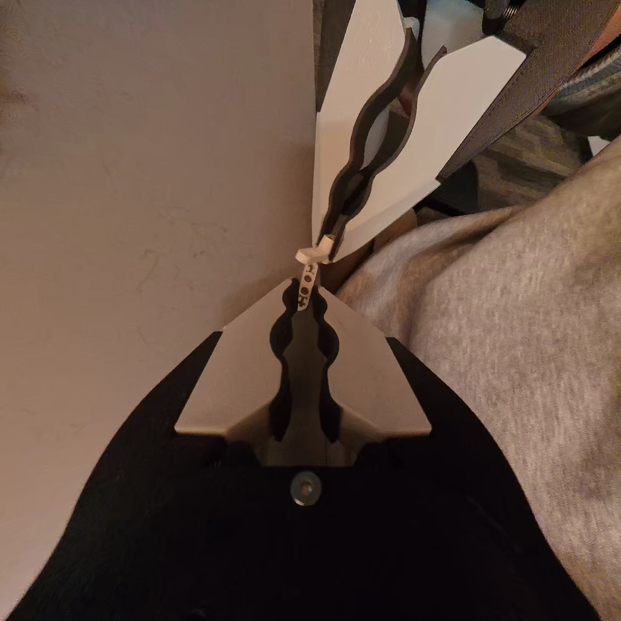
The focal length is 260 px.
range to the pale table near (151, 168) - 14.1 cm
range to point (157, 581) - 4.0 cm
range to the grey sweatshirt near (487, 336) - 13.5 cm
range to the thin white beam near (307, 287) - 14.6 cm
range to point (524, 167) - 158.1 cm
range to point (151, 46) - 15.6 cm
